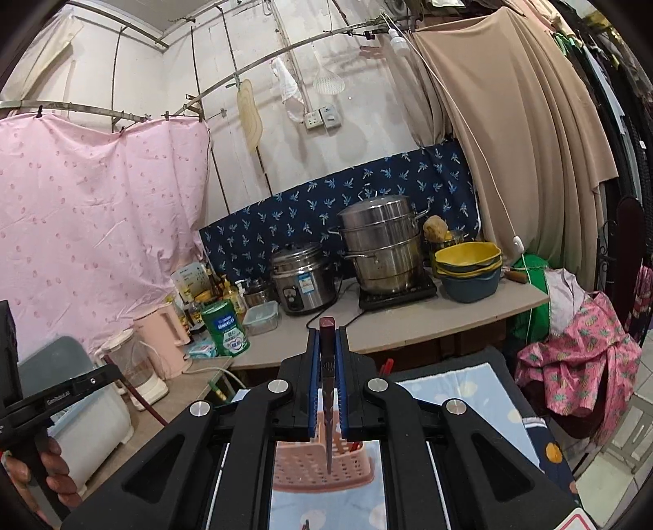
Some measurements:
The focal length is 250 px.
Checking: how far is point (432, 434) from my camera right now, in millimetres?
60
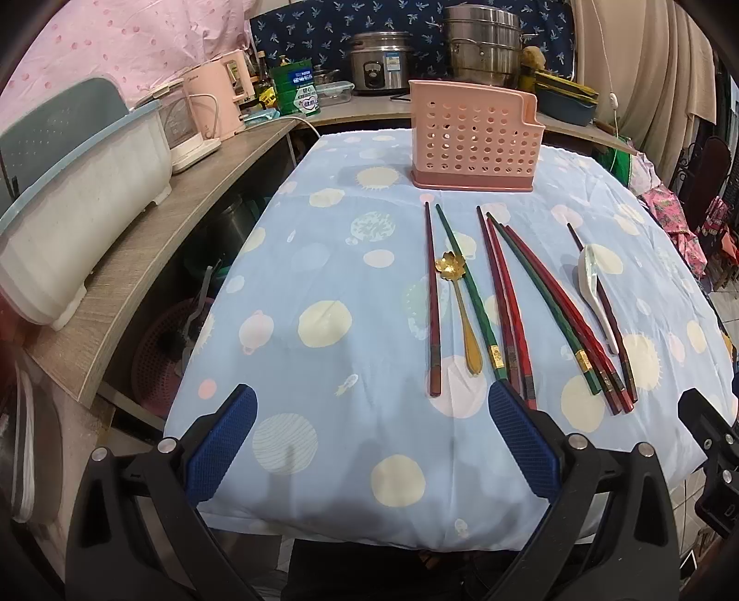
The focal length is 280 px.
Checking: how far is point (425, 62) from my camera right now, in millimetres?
916
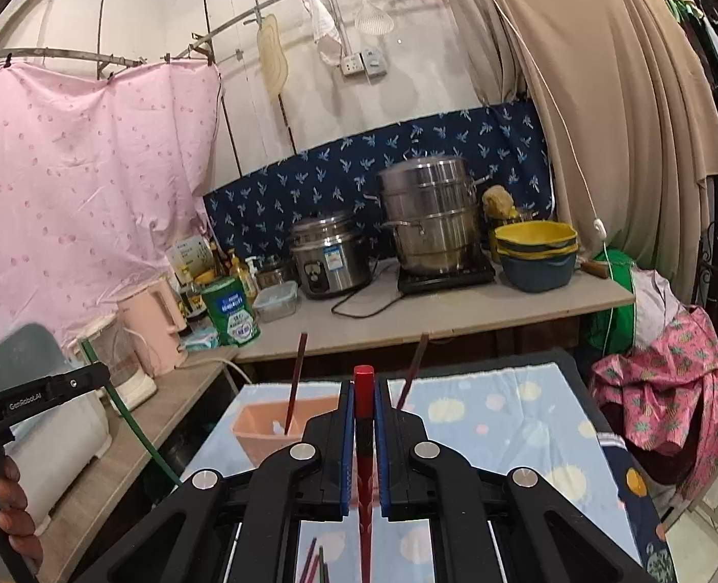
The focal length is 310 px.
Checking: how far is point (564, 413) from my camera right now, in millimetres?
382
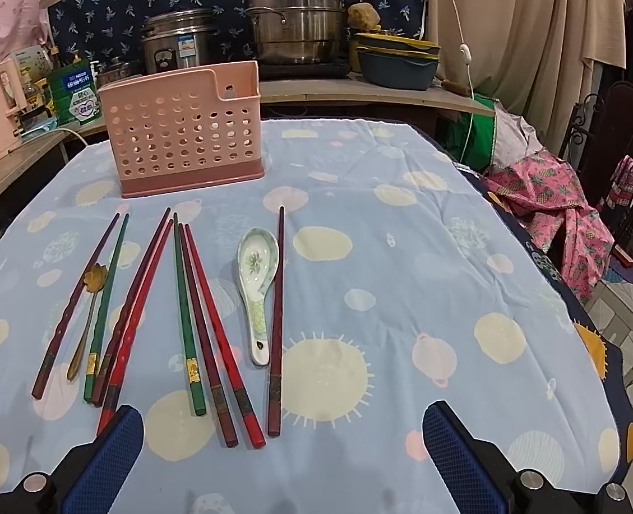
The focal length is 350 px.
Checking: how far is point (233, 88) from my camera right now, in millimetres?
402
